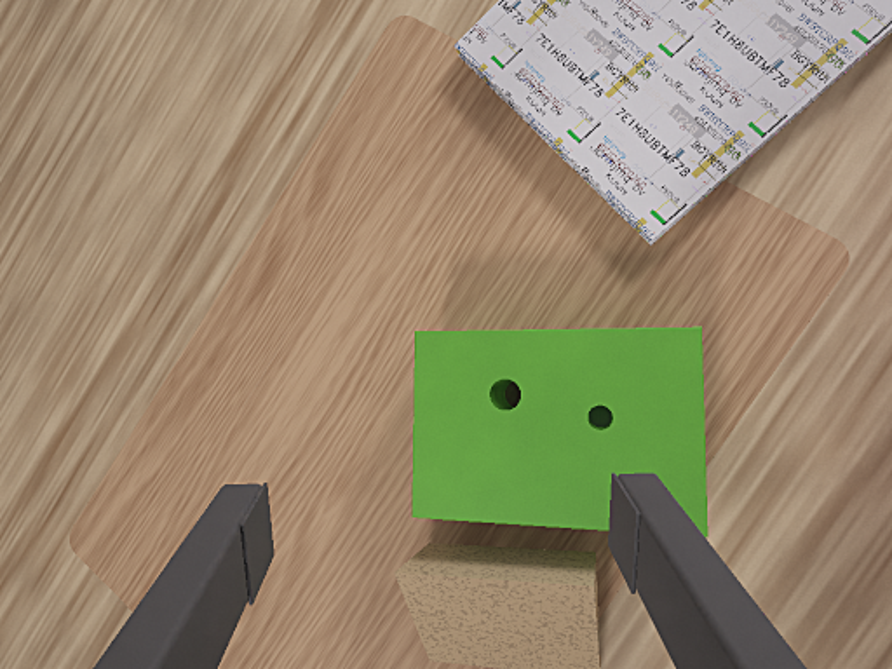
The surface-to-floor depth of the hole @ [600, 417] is 1.6 cm.
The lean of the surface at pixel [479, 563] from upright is 0 deg.
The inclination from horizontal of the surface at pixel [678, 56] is 0 deg.
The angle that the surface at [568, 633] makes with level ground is 42 deg.
